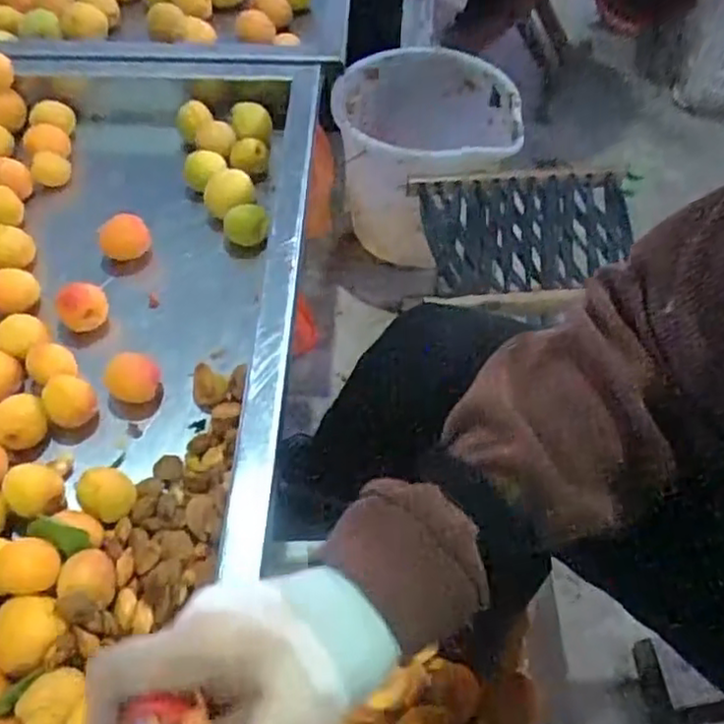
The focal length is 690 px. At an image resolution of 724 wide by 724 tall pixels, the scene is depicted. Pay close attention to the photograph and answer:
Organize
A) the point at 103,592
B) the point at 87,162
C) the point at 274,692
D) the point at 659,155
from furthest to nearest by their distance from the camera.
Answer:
the point at 659,155 > the point at 87,162 > the point at 103,592 > the point at 274,692

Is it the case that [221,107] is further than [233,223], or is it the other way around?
[221,107]

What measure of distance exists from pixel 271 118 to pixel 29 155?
23.1 cm

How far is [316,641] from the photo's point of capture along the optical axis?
10.91 inches

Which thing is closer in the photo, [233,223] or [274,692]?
[274,692]

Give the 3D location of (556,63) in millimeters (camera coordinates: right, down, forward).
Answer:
(415, -637, 1481)

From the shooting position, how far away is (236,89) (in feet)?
2.311

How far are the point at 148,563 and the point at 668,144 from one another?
1.358 metres

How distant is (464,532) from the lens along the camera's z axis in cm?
32.1

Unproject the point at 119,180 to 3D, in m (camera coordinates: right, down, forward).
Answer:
(-0.236, -0.176, 0.674)

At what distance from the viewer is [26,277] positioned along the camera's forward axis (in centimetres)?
56.5

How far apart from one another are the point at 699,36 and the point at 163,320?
3.964 feet

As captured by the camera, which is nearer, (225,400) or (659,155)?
(225,400)

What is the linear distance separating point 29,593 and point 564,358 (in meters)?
0.337

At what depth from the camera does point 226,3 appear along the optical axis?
82.6 centimetres

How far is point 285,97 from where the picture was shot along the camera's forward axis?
0.694 meters

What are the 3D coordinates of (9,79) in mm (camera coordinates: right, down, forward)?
(-352, -282, 692)

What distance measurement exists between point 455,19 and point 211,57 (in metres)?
0.881

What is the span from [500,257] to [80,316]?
1.517 feet

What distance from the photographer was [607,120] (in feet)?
4.463

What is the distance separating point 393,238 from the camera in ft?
3.509

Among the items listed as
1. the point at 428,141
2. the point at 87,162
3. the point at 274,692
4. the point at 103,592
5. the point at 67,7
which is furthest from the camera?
the point at 428,141

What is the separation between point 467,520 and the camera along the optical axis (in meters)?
0.321
